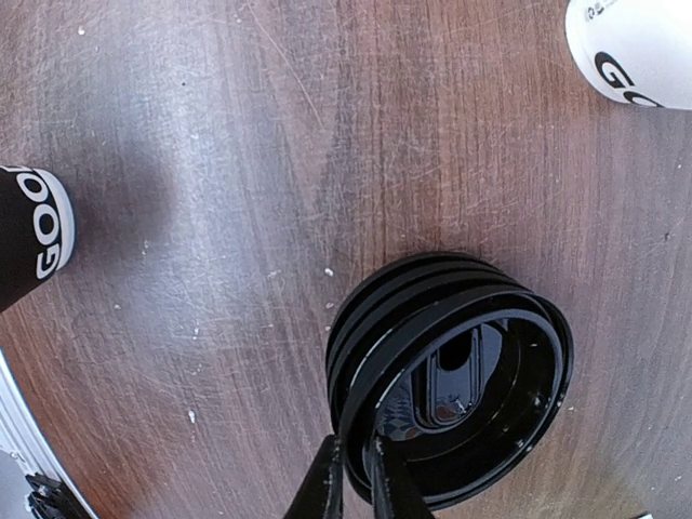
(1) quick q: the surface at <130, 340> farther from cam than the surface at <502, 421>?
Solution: yes
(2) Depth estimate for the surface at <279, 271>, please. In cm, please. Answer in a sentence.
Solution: I'd say 16.0 cm.
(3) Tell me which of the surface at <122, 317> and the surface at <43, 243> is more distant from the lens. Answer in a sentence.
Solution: The more distant is the surface at <122, 317>.
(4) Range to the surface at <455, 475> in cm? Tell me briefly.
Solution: Close to 11.7 cm.
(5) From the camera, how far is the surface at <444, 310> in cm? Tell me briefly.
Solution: Maybe 9.8 cm.
